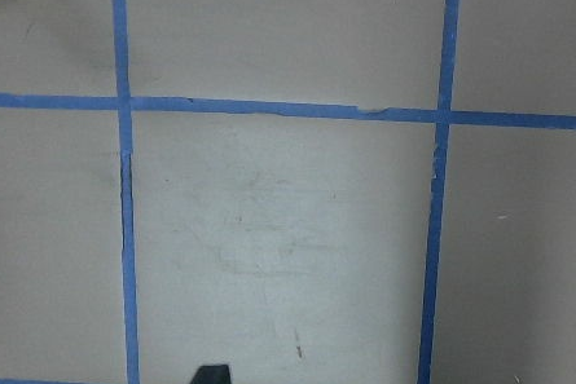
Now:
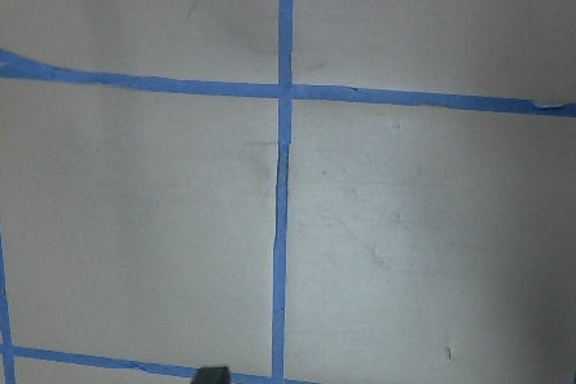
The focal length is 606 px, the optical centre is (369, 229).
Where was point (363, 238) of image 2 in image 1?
[208, 243]
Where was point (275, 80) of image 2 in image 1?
[113, 93]
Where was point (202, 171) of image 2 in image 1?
[47, 183]
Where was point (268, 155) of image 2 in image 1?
[111, 166]
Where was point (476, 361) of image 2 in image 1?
[326, 358]
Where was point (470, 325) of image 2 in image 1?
[317, 322]
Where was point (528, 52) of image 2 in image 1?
[348, 62]
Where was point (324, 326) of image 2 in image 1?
[177, 331]
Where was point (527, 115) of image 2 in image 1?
[352, 120]
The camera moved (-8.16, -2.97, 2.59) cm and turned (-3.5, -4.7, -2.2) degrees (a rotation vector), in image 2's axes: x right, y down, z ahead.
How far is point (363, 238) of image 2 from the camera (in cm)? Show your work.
In image 1: (208, 243)
Lens distortion: small
With the camera's turn undone = (208, 243) rotated by (3.5, 4.7, 2.2) degrees = (260, 201)
Parallax in x = 260 - 363 = -103 px
Pixels from centre = 260 - 369 = -109 px
Depth = (focal length * move right - pixels from centre * move ahead) / parallax = (606 * (-8.16) - (-109) * 2.59) / (-103) = (-4944.96 - (-282.31)) / (-103) = -4662.65 / (-103) = 45.3 cm
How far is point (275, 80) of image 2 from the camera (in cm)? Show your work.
In image 1: (113, 93)
Lens distortion: small
With the camera's turn undone = (113, 93) rotated by (3.5, 4.7, 2.2) degrees = (172, 50)
Parallax in x = 172 - 275 = -103 px
Pixels from centre = 172 - 369 = -197 px
Depth = (focal length * move right - pixels from centre * move ahead) / parallax = (606 * (-8.16) - (-197) * 2.59) / (-103) = (-4944.96 - (-510.23)) / (-103) = -4434.73 / (-103) = 43.1 cm
